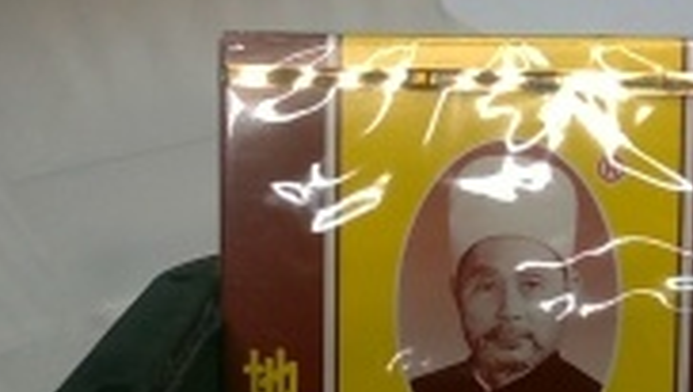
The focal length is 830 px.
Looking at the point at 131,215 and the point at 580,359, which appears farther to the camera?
the point at 131,215

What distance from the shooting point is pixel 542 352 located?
0.07 m

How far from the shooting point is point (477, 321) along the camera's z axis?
7.5cm

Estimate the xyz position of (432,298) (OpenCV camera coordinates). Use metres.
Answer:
(0.008, 0.010, 0.075)

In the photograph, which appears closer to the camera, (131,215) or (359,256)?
(359,256)

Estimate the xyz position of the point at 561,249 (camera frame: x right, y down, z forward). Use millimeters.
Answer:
(20, 5, 75)

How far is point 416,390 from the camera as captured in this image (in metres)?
0.07

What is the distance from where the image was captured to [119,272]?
243 mm

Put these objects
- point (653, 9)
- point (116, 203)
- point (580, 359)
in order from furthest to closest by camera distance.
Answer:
point (653, 9) > point (116, 203) > point (580, 359)

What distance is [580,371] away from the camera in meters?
0.07

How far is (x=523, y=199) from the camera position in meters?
0.08

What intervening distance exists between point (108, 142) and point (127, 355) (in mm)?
178

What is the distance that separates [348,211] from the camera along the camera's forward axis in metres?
0.08

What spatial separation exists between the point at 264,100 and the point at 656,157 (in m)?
0.04

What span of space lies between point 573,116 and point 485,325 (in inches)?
0.83

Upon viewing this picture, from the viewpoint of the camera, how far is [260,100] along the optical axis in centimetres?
7.9

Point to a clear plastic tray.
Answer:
(62, 154)
